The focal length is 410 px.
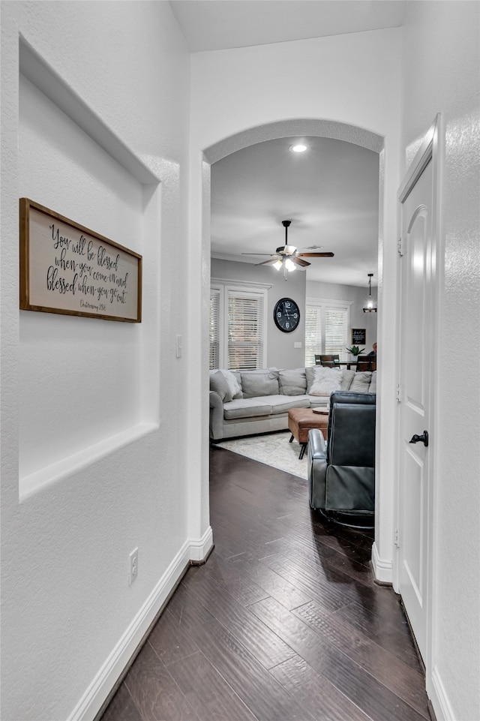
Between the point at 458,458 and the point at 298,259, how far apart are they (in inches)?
182

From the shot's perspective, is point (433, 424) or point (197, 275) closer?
point (433, 424)

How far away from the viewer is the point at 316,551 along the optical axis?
2.58 meters

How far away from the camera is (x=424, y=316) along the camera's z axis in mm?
1660

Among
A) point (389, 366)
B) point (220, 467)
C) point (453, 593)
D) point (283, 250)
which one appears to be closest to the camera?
point (453, 593)

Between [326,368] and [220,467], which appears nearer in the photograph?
[220,467]

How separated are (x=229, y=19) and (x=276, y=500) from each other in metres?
3.21

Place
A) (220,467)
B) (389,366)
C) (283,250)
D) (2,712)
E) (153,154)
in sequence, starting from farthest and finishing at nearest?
(283,250), (220,467), (389,366), (153,154), (2,712)

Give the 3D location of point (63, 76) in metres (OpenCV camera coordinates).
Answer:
(-0.51, -0.81, 1.18)

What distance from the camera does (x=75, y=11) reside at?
1249 mm

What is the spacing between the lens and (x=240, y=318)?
7469 millimetres

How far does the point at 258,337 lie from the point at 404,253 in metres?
5.68

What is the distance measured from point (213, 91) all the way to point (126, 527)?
2.37 meters

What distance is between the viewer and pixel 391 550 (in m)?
2.22

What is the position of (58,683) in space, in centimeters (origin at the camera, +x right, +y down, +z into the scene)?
(-52, 92, 118)

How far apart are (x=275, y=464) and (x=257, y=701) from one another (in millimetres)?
3036

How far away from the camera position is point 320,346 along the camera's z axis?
10.7m

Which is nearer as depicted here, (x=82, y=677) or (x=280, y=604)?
(x=82, y=677)

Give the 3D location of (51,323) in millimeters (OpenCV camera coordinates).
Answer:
(-585, -114, 1280)

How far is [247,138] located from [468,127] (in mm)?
1533

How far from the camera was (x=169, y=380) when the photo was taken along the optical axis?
2129 millimetres

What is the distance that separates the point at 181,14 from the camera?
2.11 metres

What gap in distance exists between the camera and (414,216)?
185cm
